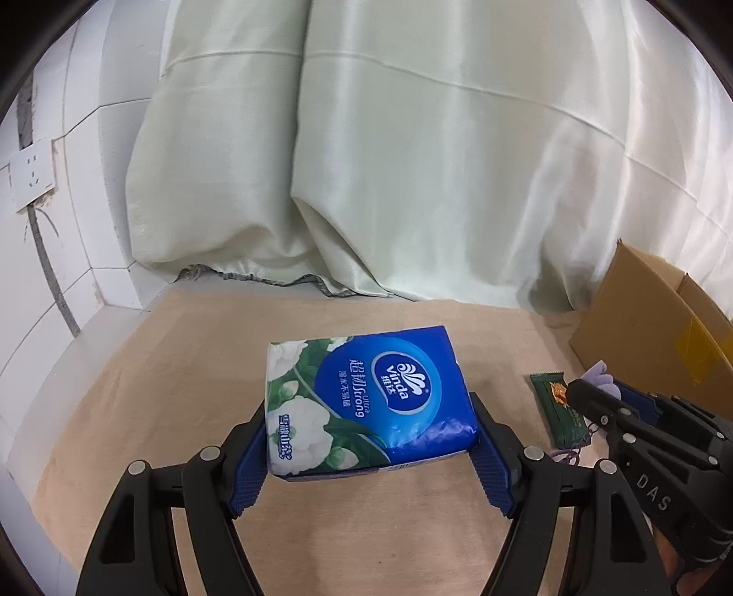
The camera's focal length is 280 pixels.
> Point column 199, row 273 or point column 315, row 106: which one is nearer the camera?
point column 315, row 106
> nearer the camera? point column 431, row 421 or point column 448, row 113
point column 431, row 421
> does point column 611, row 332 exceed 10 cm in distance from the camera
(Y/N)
Y
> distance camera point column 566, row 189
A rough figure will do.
26 cm
